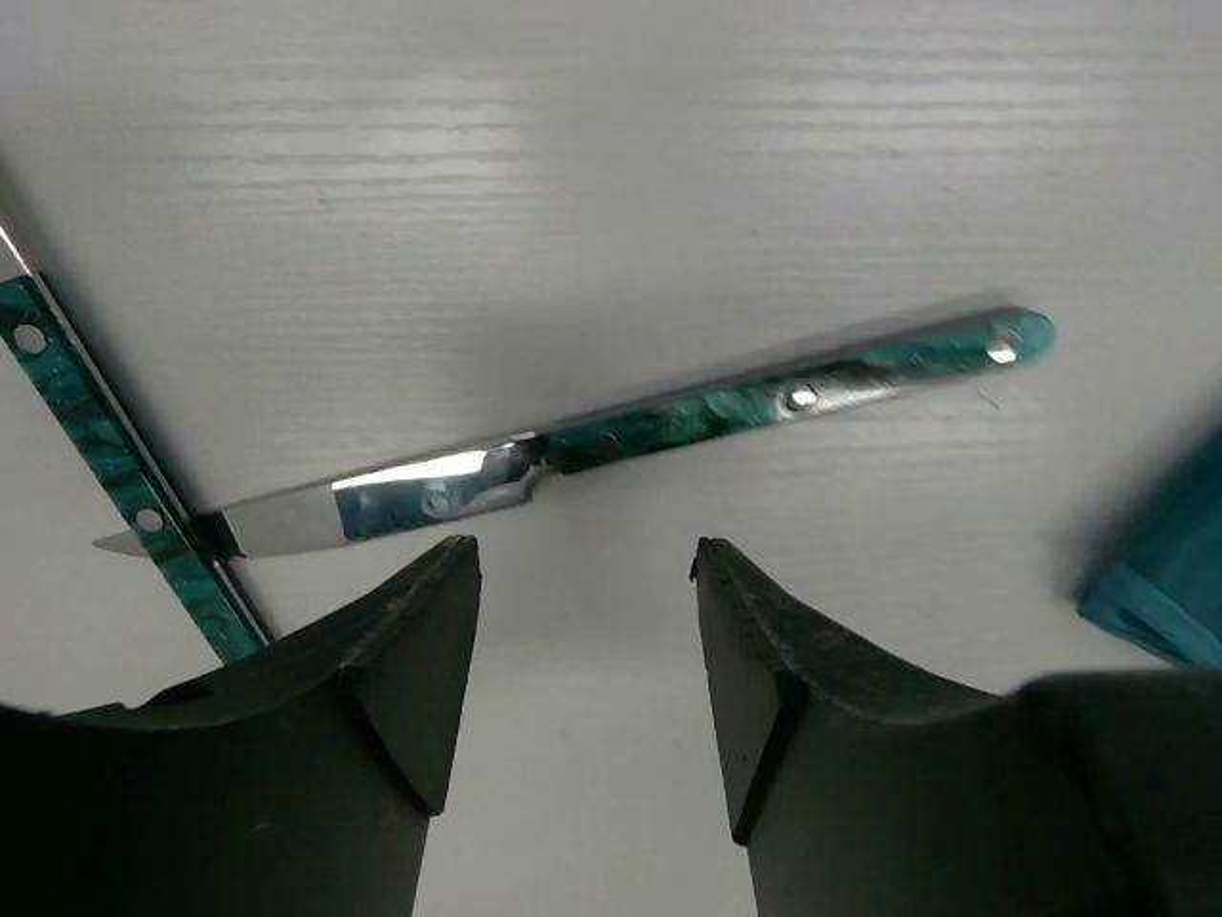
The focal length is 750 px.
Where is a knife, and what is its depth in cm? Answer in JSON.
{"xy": [434, 488], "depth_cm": 18.5}
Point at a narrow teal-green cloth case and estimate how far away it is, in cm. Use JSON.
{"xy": [1156, 597], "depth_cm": 17.7}
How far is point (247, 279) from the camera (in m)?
0.166
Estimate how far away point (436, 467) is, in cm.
18.3
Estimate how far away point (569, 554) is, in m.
0.194
